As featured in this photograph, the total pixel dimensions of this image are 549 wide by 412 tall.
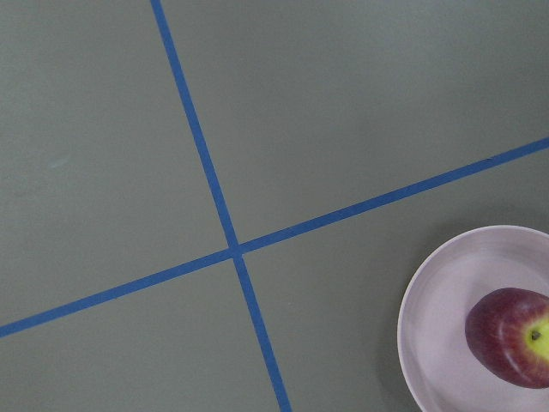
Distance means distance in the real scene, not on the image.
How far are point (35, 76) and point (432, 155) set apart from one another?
1.330 feet

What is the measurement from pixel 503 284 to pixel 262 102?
286 mm

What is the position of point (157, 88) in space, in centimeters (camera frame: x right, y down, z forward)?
(-11.8, -12.0, 40.0)

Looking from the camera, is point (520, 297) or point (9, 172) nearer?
point (520, 297)

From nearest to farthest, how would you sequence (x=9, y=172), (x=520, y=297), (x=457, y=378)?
(x=520, y=297) < (x=457, y=378) < (x=9, y=172)

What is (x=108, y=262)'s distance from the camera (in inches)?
14.94

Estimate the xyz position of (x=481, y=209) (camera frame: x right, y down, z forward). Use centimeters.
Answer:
(19.9, 0.1, 38.3)

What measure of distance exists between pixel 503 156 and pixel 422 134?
0.08 meters

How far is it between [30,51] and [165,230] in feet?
0.77

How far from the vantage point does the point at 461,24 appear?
40.6cm

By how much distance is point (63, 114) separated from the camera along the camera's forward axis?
39.8cm

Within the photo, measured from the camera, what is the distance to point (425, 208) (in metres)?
0.38

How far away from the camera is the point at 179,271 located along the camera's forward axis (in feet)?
1.24

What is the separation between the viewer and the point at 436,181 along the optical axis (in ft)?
1.27

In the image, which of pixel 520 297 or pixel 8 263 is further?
pixel 8 263

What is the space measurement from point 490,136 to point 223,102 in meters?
0.27

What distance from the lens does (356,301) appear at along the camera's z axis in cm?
37.4

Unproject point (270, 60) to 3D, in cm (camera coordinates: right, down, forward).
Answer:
(-0.4, -14.9, 40.3)

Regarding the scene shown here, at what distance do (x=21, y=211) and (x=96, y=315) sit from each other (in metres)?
0.13

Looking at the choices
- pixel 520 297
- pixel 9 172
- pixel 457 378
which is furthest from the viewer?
pixel 9 172

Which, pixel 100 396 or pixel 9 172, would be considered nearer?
pixel 100 396

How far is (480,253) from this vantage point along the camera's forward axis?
37.1 cm

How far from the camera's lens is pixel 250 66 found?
403mm
